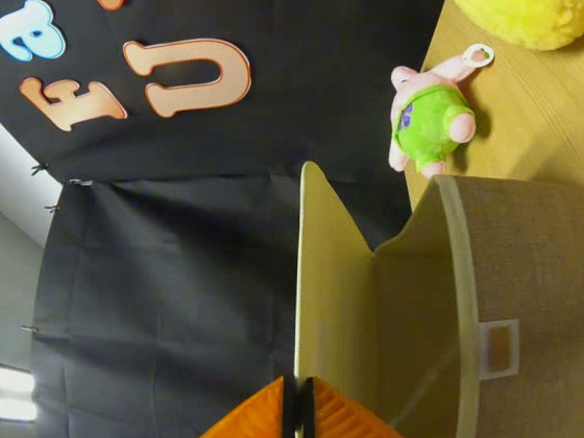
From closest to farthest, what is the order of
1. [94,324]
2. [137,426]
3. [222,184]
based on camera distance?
[137,426] < [94,324] < [222,184]

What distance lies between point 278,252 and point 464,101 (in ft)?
2.352

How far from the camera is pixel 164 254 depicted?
986 millimetres

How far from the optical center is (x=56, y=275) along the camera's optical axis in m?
0.951

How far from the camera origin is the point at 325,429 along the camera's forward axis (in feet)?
0.306

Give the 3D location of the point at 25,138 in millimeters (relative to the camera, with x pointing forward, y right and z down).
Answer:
(949, -983, -361)

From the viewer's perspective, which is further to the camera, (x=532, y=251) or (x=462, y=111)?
(x=462, y=111)

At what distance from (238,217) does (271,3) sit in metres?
0.709

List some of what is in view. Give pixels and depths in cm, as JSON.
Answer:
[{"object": "storage box", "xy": [540, 318], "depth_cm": 15.6}, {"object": "small label holder", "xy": [499, 347], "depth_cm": 14.9}, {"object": "black cloth wall", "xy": [165, 266], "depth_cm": 96.7}]

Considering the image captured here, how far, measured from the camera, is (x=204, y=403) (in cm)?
75.5

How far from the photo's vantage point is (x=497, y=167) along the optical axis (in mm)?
391

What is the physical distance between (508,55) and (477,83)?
3.74 inches

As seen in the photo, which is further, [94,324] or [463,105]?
[94,324]

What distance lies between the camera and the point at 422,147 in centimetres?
45.1

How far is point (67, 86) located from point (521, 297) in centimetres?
107.4

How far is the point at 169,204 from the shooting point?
1078 mm

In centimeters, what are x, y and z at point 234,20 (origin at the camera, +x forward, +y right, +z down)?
(58.8, -12.1, -47.2)

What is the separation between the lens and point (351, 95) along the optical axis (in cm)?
78.1
